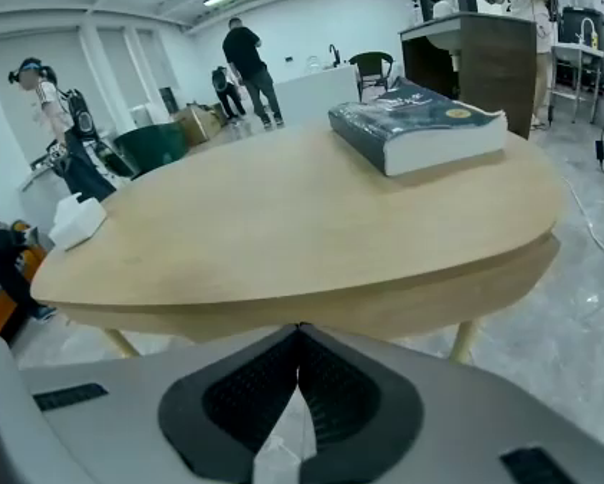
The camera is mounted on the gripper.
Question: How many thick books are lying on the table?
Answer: Just one.

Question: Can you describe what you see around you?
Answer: A pale table with rounded edges stands in front of the gripper, with a thick dark-covered book and a small white object on it. Behind it is a bright room with white walls, a shiny grey floor, several people and various pieces of furniture.

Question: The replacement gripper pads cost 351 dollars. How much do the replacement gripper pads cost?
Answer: They cost 351 dollars.

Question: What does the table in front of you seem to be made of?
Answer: It seems to be made of light-coloured wood.

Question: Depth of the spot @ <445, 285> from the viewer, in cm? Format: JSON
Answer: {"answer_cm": 12.9}

